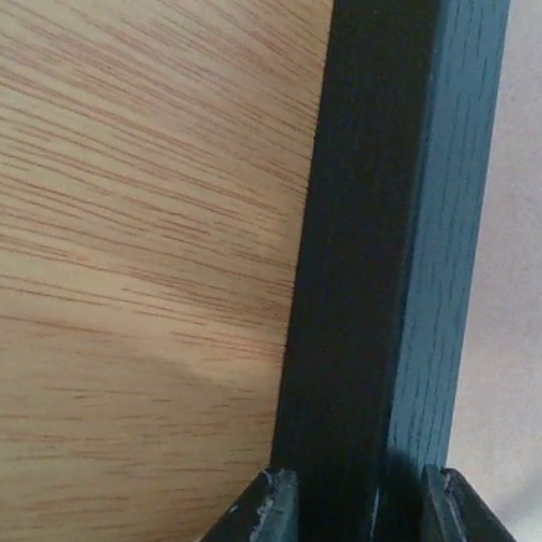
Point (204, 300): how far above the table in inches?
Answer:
0.0 in
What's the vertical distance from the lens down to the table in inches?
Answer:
3.1 in
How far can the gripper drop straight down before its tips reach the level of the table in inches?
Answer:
0.7 in
